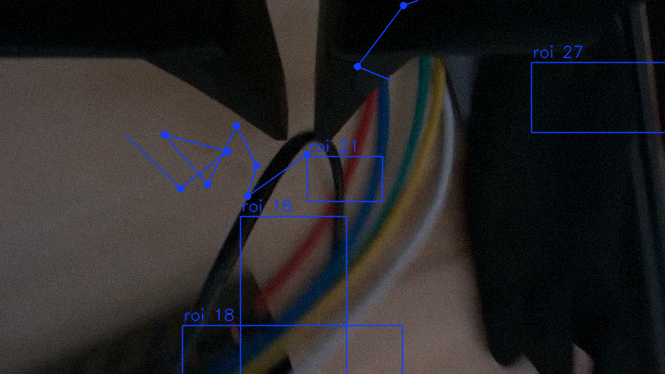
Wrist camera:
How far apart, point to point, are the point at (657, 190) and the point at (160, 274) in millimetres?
258 millimetres
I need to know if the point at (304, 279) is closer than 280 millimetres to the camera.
yes
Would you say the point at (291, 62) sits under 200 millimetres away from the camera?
yes
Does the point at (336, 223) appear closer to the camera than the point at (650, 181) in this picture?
yes
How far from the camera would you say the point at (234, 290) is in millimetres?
144 millimetres
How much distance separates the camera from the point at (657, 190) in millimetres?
184 millimetres
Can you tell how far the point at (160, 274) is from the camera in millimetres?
142 millimetres
